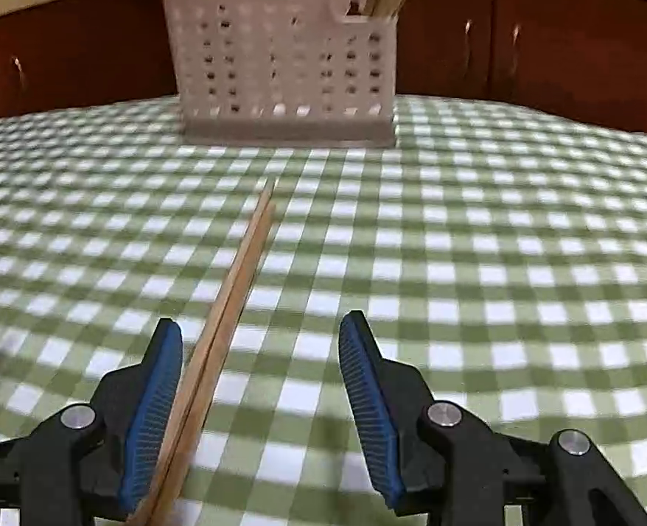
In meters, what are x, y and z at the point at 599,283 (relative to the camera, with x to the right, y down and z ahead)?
(0.155, 0.015, 0.219)

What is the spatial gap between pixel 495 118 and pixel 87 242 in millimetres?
386

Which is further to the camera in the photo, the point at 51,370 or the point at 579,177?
the point at 579,177

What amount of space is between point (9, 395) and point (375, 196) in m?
0.24

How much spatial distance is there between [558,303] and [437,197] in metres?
0.12

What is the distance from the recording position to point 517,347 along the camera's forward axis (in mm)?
189

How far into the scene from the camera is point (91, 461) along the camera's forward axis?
0.07 metres

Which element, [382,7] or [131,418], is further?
[382,7]

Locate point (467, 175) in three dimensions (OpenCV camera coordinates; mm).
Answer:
(108, -62, 320)

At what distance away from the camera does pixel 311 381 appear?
178 millimetres

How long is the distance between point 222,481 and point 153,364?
6.7cm

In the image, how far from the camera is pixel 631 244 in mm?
246

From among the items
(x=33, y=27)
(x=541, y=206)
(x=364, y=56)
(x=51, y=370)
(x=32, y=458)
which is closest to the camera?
(x=32, y=458)

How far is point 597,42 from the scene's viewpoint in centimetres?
49.2

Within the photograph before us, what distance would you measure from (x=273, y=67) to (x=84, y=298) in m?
0.22

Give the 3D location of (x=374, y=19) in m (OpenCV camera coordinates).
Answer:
(0.042, -0.175, 0.294)

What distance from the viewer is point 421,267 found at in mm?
238

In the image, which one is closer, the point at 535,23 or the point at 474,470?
the point at 474,470

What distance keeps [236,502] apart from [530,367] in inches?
5.09

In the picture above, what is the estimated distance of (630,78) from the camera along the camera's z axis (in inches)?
19.44

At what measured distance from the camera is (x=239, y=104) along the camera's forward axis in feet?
1.13

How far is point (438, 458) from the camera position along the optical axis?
0.258 feet

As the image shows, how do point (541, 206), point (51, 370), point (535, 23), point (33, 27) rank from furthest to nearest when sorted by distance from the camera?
point (33, 27) > point (535, 23) > point (541, 206) > point (51, 370)
